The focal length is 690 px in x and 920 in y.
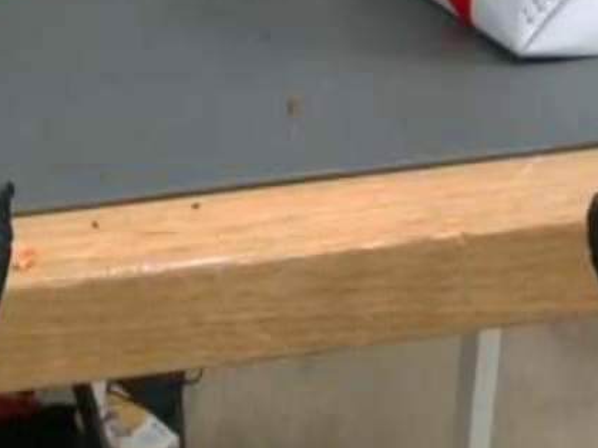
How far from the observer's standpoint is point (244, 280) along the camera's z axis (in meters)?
0.160

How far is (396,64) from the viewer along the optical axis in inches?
10.89

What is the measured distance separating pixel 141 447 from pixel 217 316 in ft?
3.580

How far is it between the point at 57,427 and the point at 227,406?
13.51 inches

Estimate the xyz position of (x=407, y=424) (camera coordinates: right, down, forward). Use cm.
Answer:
(21.1, 29.7, 139.9)

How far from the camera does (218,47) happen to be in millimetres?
317

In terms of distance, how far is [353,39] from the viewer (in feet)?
1.034

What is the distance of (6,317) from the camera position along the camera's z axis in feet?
0.505

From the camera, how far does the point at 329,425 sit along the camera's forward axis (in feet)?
4.575

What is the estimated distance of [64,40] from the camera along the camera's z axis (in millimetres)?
358

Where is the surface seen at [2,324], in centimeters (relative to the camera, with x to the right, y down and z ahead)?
(-6.8, 1.8, 15.4)

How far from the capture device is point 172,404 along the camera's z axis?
4.277 feet

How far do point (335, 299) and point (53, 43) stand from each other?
248 millimetres

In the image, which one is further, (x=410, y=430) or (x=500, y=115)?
(x=410, y=430)

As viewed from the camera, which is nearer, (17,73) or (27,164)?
(27,164)

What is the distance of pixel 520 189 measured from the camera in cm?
18.1

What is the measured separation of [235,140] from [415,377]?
135.0 centimetres

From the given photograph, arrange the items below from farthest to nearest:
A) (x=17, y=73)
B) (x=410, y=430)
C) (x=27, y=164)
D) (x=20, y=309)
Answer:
(x=410, y=430) → (x=17, y=73) → (x=27, y=164) → (x=20, y=309)

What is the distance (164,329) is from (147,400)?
1.186m

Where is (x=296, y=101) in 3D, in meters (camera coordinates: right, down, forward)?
(-0.001, -0.032, 0.247)

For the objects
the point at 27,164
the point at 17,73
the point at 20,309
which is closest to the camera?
the point at 20,309

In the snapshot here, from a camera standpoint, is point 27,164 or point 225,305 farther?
point 27,164

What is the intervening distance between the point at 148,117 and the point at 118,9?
0.641ft
